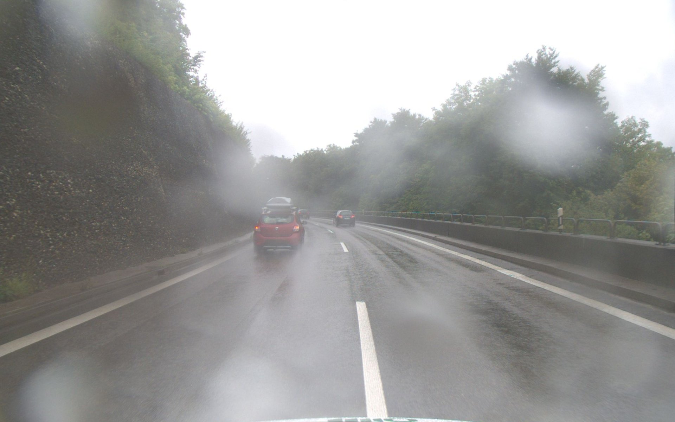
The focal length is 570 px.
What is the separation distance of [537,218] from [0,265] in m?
28.3

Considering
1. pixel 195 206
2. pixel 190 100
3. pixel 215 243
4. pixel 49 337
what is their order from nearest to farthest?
1. pixel 49 337
2. pixel 195 206
3. pixel 215 243
4. pixel 190 100

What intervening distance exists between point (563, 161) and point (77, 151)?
34.8 metres

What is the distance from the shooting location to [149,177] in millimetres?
17147

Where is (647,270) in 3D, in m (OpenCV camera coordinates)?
(5.76, 1.14, 10.76)

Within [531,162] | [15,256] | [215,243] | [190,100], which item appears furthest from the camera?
[531,162]

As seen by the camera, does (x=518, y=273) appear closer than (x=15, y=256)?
No

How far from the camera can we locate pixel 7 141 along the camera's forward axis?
9893 mm

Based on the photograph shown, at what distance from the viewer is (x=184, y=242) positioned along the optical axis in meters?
18.8

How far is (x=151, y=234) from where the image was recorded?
16.1 metres

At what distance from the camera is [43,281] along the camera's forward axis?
32.6 feet

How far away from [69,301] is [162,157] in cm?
1070

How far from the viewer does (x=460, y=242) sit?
77.2 feet

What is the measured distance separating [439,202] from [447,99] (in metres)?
9.25

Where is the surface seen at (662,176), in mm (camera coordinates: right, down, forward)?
(14389, -1348, 25566)

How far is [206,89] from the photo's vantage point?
32965mm

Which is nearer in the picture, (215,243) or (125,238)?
(125,238)

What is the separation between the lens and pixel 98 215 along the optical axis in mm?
12718

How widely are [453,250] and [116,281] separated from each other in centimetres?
1322

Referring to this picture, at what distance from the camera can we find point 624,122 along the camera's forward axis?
39096 millimetres

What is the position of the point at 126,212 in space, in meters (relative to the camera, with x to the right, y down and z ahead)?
(-5.53, 0.11, 14.50)

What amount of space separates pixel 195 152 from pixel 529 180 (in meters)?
19.5

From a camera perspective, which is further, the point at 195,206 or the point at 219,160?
the point at 219,160
